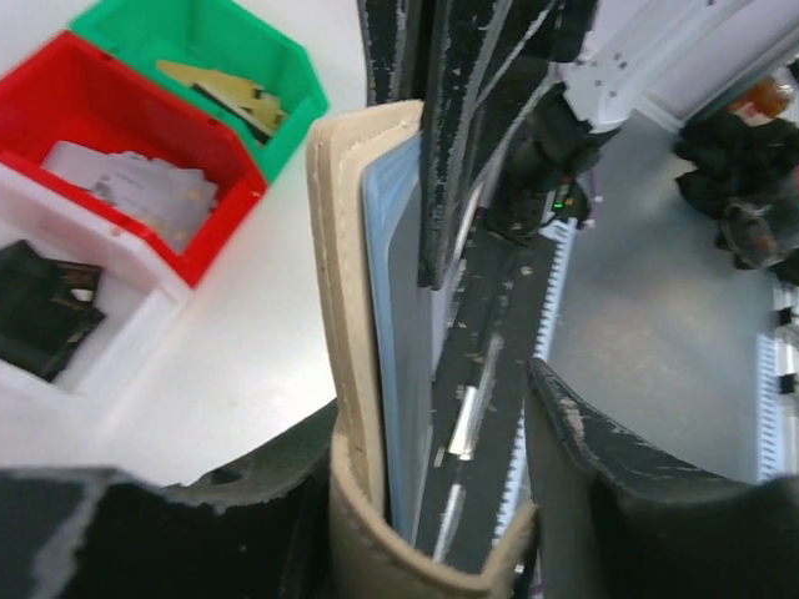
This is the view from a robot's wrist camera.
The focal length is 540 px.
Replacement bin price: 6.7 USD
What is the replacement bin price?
The replacement bin price is 6.7 USD.
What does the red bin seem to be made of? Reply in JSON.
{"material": "plastic"}
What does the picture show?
A wrist or gripper camera view shows black gripper fingers and a tan and blue-grey object up close, with green, red and white bins on a white surface and robot equipment in the background.
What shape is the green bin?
The green bin is a rectangular, open-topped box.
How far should the end effector advance along its axis to be level with the white bin at 4,212 (inches)?
8.9 inches
Relative to my fingertips, how far to the side is the white bin at 4,212 (inches)?
Left: 13.4 inches
